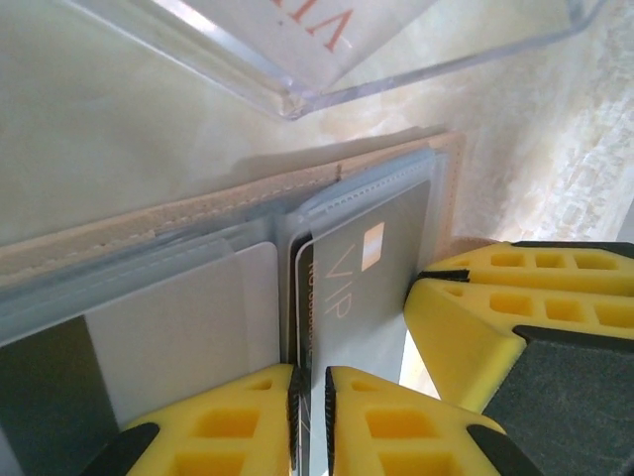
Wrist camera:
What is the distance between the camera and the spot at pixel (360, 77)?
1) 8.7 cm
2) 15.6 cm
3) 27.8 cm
1
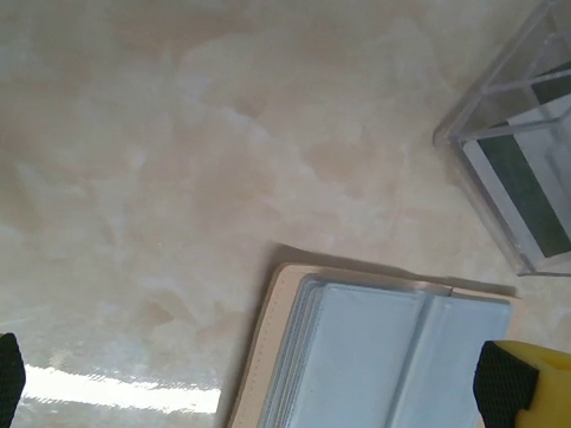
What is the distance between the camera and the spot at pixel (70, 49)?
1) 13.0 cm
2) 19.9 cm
1
